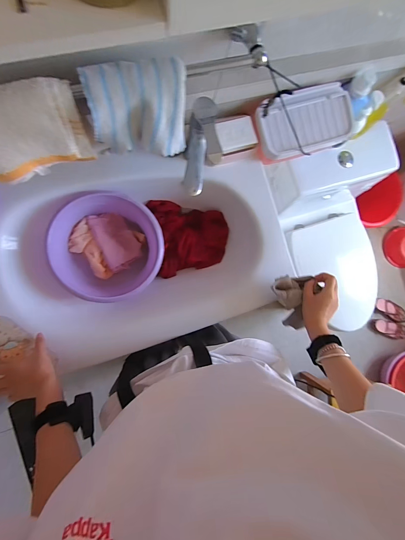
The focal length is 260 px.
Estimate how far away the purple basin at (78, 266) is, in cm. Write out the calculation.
Edge pixels: (45, 246), (164, 246)
Actual span ~ 29.0 cm
Span in the image = 164 - 45 = 119 px
Distance from the camera = focal length * actual span / span in the image = 260 * 29.0 / 119 = 63.4 cm
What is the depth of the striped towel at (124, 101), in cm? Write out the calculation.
Edge pixels: (79, 80), (186, 80)
Actual span ~ 16.1 cm
Span in the image = 186 - 79 = 107 px
Distance from the camera = focal length * actual span / span in the image = 260 * 16.1 / 107 = 39.1 cm
